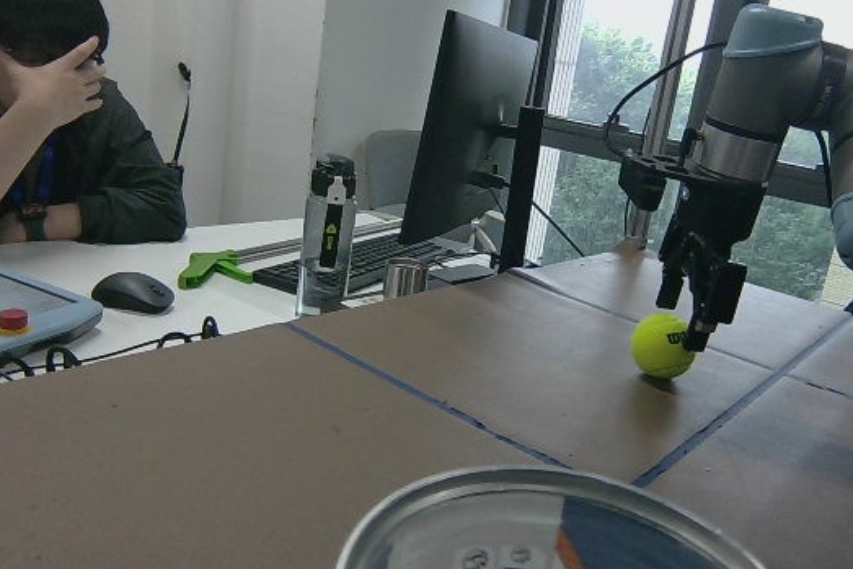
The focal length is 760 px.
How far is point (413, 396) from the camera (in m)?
0.663
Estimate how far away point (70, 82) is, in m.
1.126
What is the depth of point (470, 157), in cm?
118.3
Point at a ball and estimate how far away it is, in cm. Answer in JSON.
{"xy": [656, 344], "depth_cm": 77.1}
